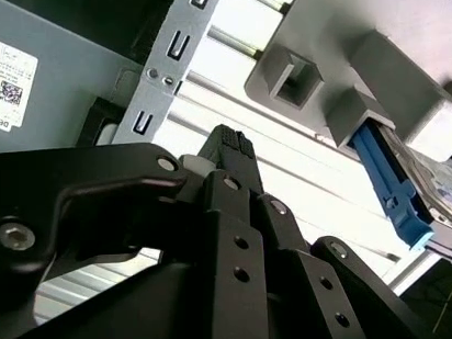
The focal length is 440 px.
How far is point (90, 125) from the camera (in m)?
0.196
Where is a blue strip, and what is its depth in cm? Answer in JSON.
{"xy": [396, 193], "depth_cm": 26.1}
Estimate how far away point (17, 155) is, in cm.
9.0
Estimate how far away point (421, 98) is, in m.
0.227
